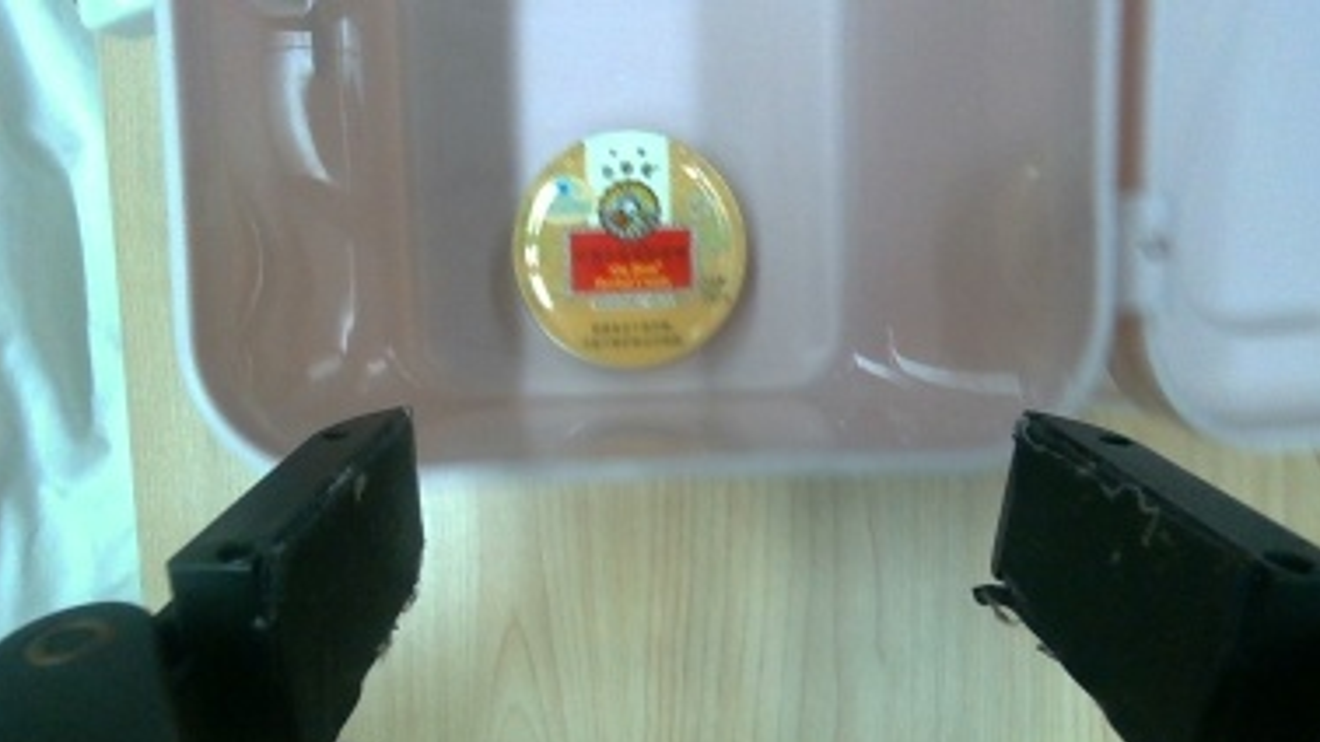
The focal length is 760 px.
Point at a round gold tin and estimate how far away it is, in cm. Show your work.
Position in the image: (628, 257)
Endpoints: (630, 131), (630, 365)
Span in pixels = 365 - 131 = 234 px
Physical span ≈ 7.4 cm
Depth = focal length * physical span / span in pixels = 760 * 7.4 / 234 = 24.0 cm
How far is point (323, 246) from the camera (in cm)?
24.2
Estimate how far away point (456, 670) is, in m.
0.266
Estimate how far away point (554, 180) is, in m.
0.239
